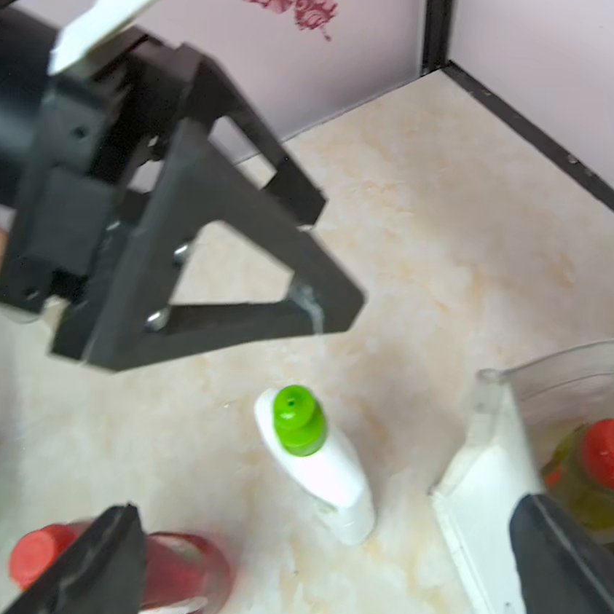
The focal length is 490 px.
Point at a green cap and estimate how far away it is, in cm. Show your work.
Location: (300, 424)
Endpoints: (282, 389), (313, 452)
Size in pixels = √((313 - 282)² + (452 - 389)²) = 70 px
Real size ≈ 4.0 cm
Depth = focal length · real size / size in pixels = 490 · 4.0 / 70 = 28.0 cm
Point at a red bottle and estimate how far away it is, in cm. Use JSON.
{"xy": [189, 582], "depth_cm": 31.0}
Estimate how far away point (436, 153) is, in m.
0.640
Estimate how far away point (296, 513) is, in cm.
41.5
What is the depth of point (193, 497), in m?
0.429
